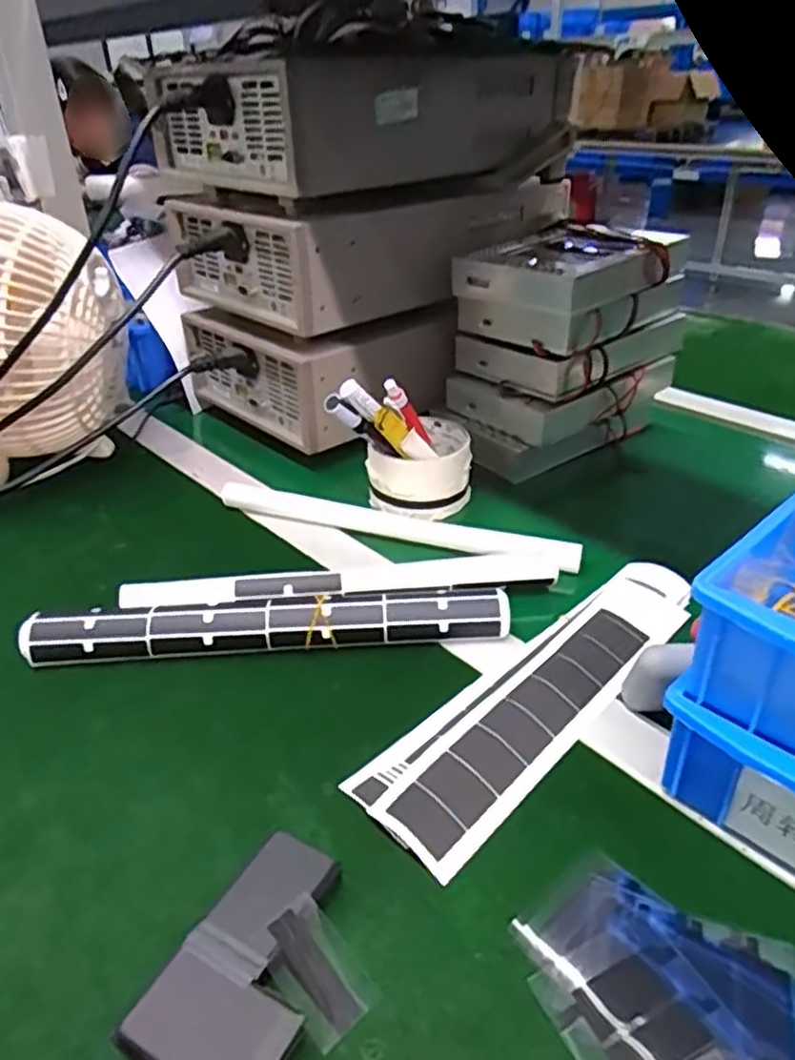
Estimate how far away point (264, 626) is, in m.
0.445
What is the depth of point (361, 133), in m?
0.621
